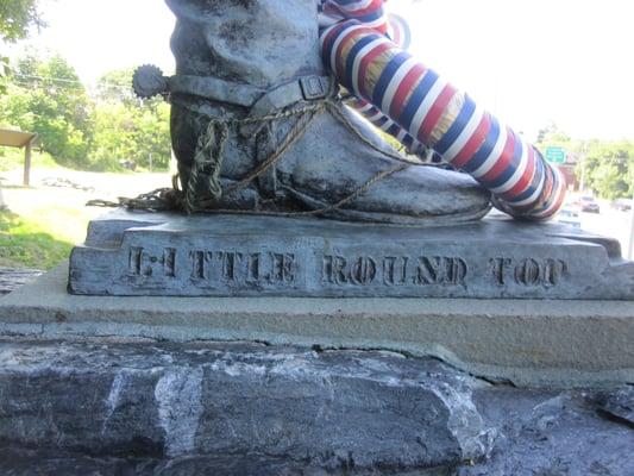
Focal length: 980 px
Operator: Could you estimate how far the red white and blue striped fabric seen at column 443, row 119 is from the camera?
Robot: roughly 98 centimeters
